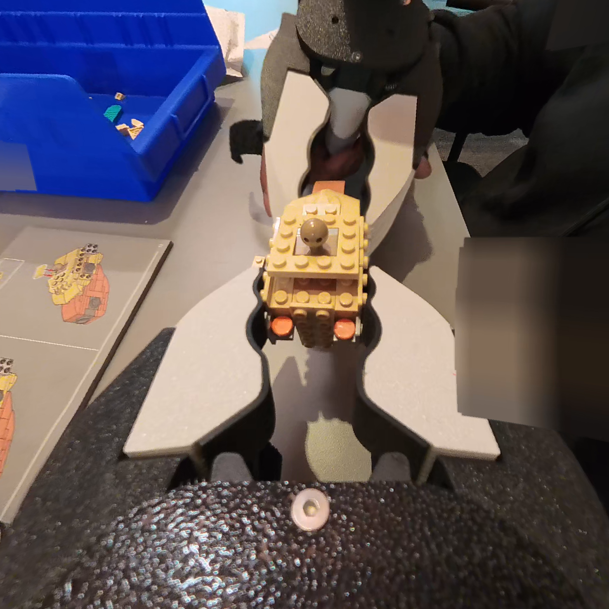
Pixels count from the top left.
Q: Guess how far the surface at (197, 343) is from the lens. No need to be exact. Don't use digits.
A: nine centimetres
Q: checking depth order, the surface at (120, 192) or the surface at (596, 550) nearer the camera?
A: the surface at (596, 550)
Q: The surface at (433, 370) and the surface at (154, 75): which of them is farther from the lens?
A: the surface at (154, 75)
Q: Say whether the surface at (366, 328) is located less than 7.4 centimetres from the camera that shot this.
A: no
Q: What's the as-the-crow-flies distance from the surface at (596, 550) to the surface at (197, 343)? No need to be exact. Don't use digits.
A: nine centimetres
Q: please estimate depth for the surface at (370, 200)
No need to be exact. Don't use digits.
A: sixteen centimetres
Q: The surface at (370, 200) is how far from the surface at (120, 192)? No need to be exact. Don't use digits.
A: twenty-two centimetres
